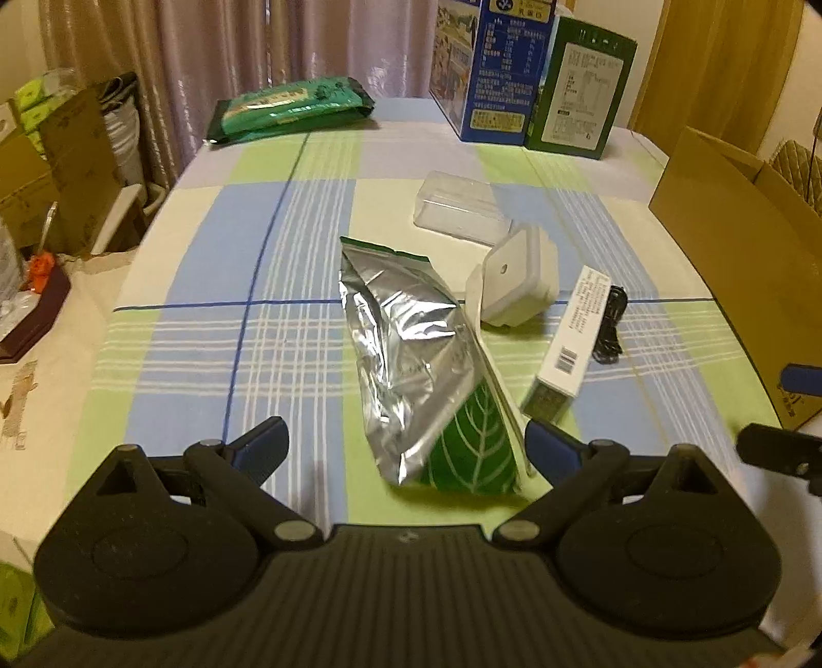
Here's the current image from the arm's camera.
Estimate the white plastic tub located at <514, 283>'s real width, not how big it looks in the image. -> Looks like 7.5 cm.
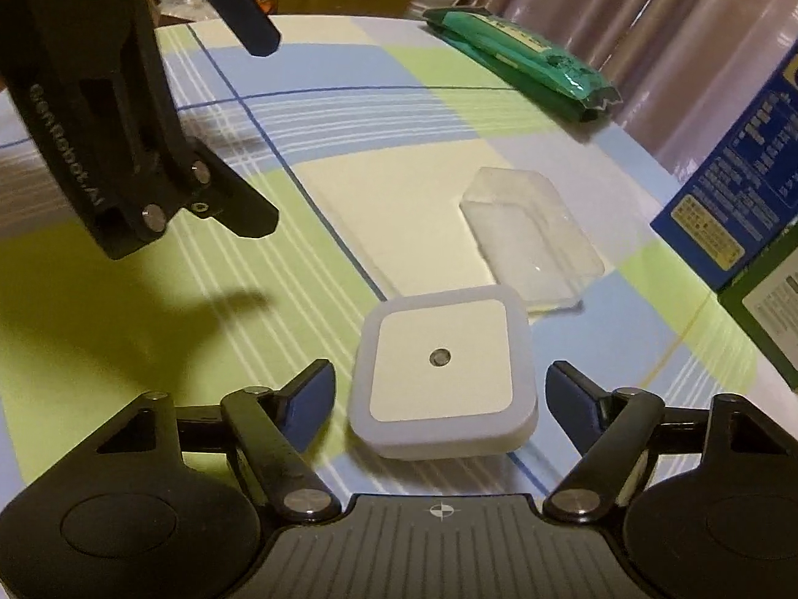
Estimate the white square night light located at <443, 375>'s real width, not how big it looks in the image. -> Looks like 5.4 cm.
